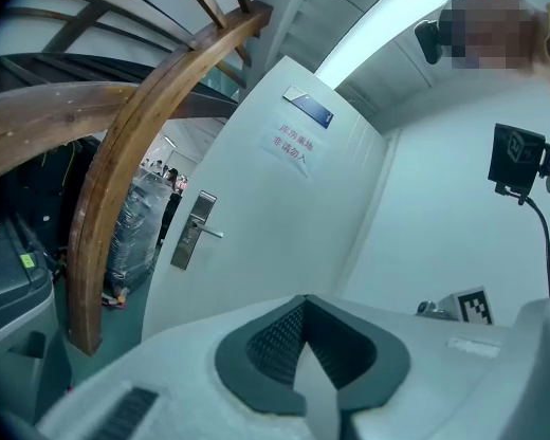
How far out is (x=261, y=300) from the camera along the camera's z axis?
0.736m

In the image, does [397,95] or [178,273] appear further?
[397,95]

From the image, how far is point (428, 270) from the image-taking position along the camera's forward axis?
450mm

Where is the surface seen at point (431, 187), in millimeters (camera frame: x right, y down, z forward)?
(752, -163, 553)

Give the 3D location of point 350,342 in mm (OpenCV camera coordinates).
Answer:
(34, 60, 60)

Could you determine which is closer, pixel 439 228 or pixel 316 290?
pixel 439 228

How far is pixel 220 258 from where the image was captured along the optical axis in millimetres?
680

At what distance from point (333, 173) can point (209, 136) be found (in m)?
3.453

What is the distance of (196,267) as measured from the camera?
654 mm

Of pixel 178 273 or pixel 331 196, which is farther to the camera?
pixel 331 196

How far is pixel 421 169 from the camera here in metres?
0.627

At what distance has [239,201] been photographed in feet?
2.263

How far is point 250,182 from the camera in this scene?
696mm

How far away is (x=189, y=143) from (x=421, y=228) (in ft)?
13.573

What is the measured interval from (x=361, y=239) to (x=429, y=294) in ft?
1.528

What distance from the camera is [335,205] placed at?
813 millimetres

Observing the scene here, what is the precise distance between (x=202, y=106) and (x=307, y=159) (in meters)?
1.108

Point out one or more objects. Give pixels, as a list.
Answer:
- long ceiling lamp [382,31]
